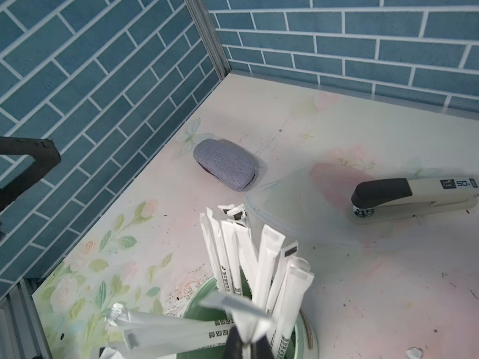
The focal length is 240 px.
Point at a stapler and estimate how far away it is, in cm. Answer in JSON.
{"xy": [385, 200], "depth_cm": 31.0}
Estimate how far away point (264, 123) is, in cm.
53.2
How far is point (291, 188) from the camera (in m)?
0.43
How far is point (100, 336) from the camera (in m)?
0.41
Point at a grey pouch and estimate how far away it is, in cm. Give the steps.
Location: (219, 160)
Edges: (214, 176), (233, 150)
Apparent size = √((233 − 214)² + (176 − 150)²) = 32 px
True size ≈ 5.9 cm
Depth = focal length × true size ÷ apparent size = 240 × 5.9 ÷ 32 = 44.2 cm
